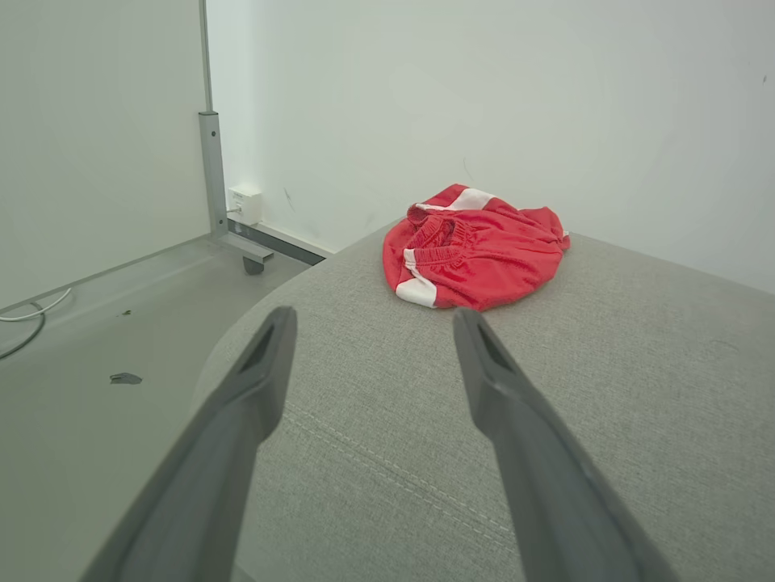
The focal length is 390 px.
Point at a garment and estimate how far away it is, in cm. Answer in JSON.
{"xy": [473, 255], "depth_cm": 36.8}
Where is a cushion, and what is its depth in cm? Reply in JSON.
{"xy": [651, 404], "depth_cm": 26.4}
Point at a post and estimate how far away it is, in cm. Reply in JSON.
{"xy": [214, 173], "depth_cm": 91.4}
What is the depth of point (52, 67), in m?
0.61
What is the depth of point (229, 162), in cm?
108.6
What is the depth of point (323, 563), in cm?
22.3
